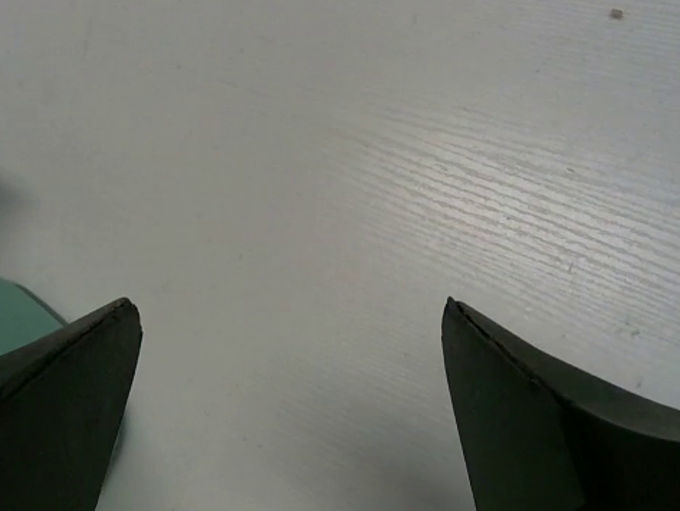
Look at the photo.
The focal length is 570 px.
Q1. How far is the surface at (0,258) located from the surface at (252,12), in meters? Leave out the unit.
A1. 0.256

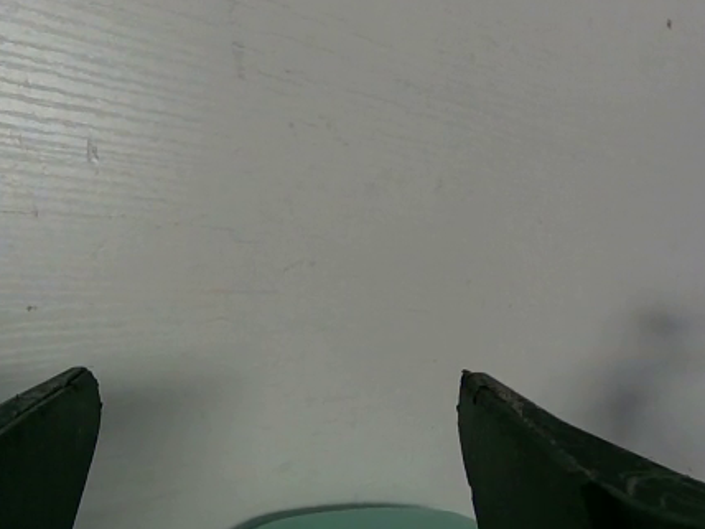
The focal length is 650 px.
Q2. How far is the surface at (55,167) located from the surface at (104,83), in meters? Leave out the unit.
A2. 0.031

